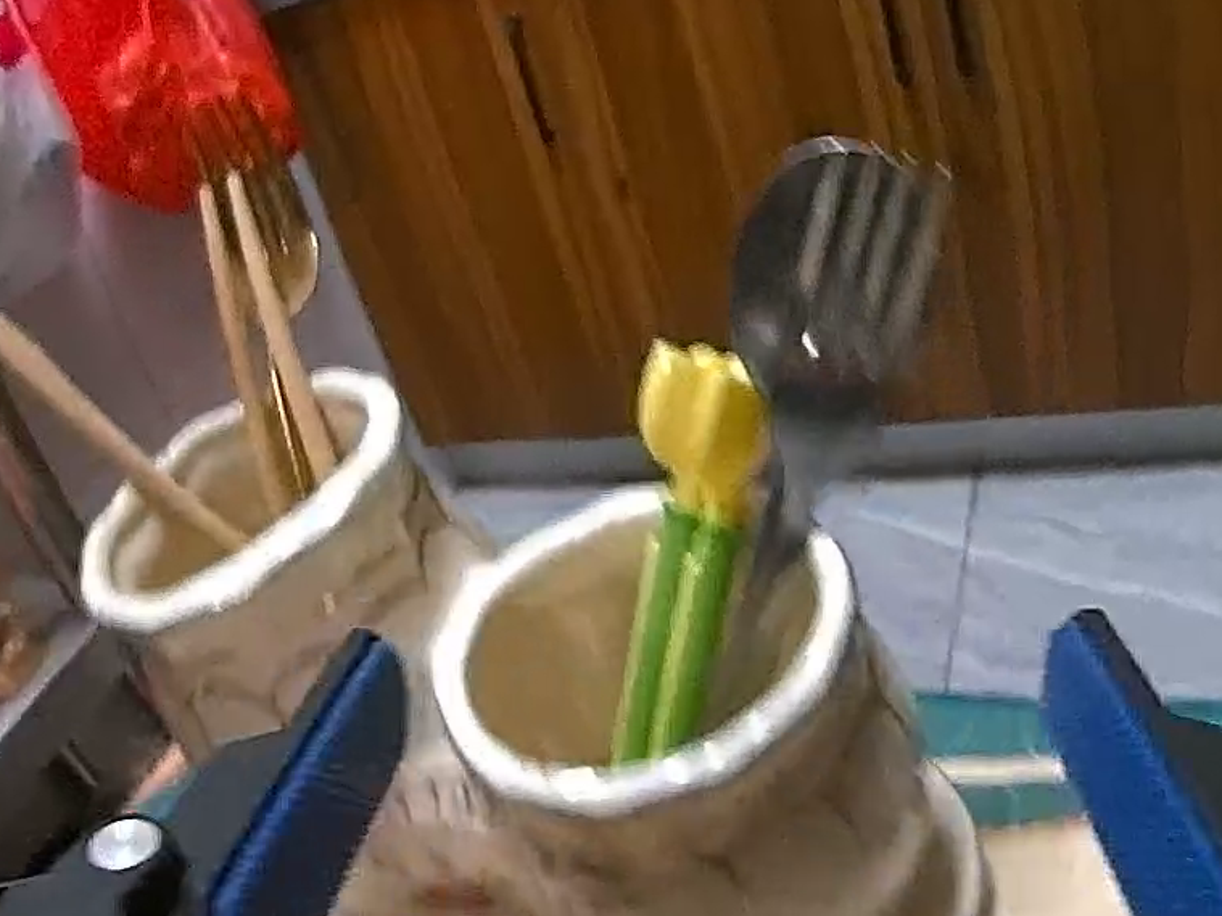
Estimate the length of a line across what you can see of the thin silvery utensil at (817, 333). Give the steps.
Real size ≈ 10.2 cm
Edge pixels: (738, 665), (862, 145)
Apparent size = √((862 − 738)² + (665 − 145)²) = 535 px
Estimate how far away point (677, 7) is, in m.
0.96
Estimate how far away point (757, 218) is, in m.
0.18
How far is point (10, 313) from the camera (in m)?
0.75
